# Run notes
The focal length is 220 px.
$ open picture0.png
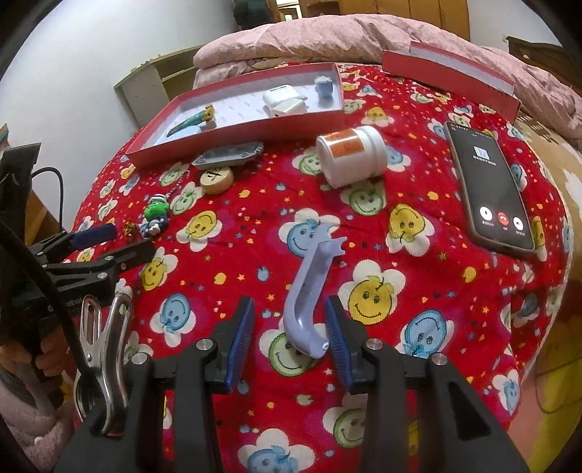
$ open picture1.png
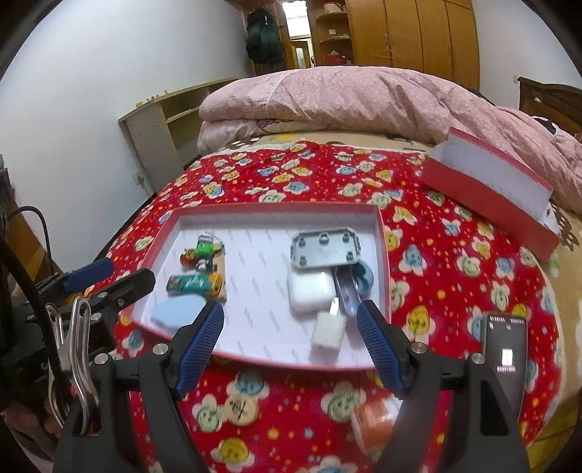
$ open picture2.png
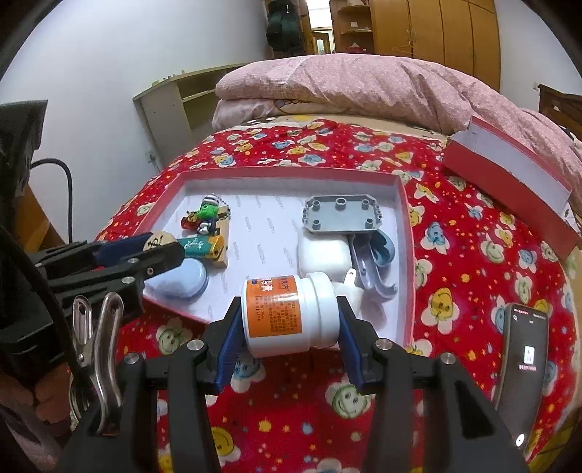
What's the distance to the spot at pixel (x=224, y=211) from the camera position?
About 23.9cm.
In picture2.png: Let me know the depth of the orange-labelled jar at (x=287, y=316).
About 9.1cm.
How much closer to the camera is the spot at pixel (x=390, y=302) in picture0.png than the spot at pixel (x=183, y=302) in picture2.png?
7.4cm.
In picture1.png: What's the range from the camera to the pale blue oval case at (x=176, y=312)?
About 21.2cm.
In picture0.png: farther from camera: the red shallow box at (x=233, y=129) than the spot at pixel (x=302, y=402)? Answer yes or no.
Yes.
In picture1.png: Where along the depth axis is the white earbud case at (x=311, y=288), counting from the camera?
About 20.1cm.
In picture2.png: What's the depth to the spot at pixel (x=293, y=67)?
About 59.7cm.
